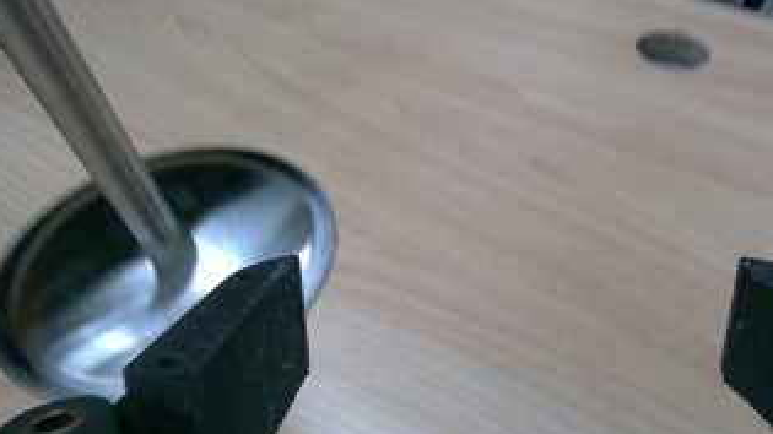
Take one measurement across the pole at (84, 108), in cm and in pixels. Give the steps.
Physical size: about 2.0 cm
Edge pixels: (56, 129), (105, 95)
Size in pixels = sqrt((105 - 56)^2 + (129 - 95)^2) = 60 px
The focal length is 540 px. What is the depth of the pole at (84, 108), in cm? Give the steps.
Depth = focal length * physical size / size in pixels = 540 * 2.0 / 60 = 18.0 cm
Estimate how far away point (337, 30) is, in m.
0.378
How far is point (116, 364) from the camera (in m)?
0.205
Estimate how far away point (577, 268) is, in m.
0.239
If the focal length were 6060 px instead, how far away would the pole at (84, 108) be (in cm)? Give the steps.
Depth = focal length * physical size / size in pixels = 6060 * 2.0 / 60 = 202.0 cm
